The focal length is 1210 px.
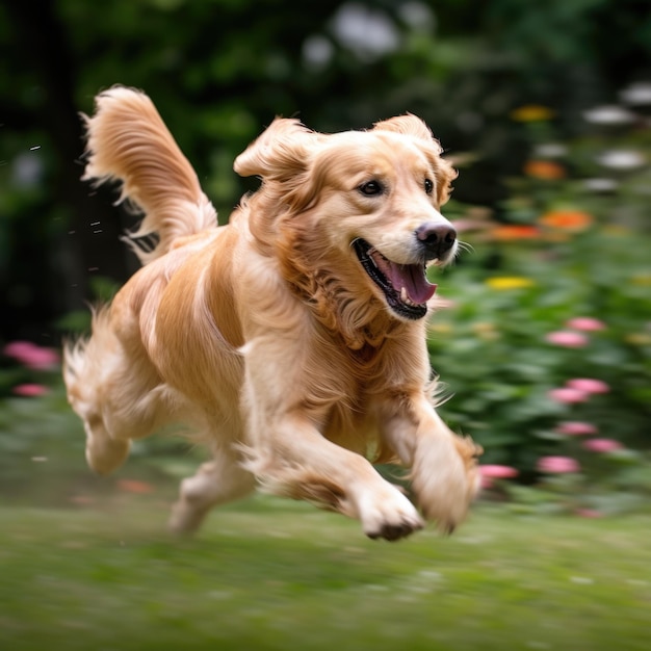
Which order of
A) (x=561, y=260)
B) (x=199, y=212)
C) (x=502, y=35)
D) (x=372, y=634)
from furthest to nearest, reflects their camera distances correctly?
1. (x=502, y=35)
2. (x=561, y=260)
3. (x=199, y=212)
4. (x=372, y=634)

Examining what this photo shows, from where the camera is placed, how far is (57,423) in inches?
289

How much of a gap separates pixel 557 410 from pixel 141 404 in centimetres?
217

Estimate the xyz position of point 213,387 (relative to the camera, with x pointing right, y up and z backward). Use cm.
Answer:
(-45, -25, -488)

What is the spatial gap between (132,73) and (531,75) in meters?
3.10

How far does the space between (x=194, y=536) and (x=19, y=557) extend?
3.23 feet

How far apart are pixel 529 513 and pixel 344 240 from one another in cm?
234

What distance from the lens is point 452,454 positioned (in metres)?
4.02

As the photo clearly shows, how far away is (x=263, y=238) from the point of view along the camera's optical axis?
4.33m

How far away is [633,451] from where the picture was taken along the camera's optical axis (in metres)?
6.21

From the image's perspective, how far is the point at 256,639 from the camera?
12.1 ft

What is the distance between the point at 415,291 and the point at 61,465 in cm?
355

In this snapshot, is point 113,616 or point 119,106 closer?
point 113,616

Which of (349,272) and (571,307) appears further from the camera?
(571,307)

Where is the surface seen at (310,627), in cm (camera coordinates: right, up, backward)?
(-5, -95, -383)

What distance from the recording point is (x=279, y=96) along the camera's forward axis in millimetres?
9641

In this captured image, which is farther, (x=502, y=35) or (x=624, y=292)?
(x=502, y=35)

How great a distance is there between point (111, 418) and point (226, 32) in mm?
4661

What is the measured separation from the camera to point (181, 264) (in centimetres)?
523

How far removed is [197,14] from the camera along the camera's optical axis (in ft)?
29.9

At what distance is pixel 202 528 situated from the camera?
5699 millimetres

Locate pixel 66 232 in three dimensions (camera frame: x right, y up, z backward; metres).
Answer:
(-2.24, 0.80, -10.46)

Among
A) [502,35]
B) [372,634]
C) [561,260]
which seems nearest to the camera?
[372,634]
